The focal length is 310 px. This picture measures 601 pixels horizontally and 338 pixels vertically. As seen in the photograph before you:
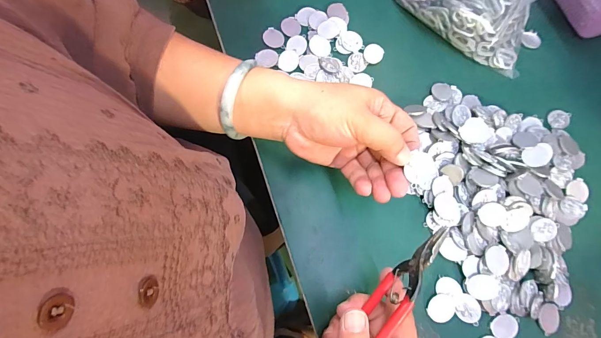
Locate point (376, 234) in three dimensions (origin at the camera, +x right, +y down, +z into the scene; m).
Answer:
(0.073, 0.063, 0.303)

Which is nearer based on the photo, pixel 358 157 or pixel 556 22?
pixel 358 157

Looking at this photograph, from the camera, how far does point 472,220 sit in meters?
0.299

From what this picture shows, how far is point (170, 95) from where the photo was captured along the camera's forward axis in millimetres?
260

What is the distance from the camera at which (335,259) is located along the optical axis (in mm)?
295

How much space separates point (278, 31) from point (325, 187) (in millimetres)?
184

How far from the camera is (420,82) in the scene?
34.7 centimetres

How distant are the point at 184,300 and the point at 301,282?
141mm

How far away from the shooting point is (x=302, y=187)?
31.5cm

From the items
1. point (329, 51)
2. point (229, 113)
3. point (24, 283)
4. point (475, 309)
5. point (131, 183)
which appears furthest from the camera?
point (329, 51)

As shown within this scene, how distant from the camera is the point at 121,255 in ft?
0.465

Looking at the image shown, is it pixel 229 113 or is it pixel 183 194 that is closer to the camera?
pixel 183 194

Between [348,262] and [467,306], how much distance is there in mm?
114

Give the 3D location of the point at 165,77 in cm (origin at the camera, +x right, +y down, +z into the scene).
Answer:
(-11.0, -7.5, 25.5)

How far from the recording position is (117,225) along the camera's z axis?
14.3cm

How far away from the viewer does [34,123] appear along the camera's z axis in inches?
5.26

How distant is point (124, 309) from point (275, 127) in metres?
0.160

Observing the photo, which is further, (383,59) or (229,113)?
(383,59)

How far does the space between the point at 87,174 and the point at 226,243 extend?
9.4 cm

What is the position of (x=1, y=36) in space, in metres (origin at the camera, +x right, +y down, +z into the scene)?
(-0.139, -0.061, 0.145)

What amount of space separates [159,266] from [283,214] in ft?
0.515

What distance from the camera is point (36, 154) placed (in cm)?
12.9

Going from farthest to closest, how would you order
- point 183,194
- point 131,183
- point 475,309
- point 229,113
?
point 475,309 > point 229,113 > point 183,194 > point 131,183
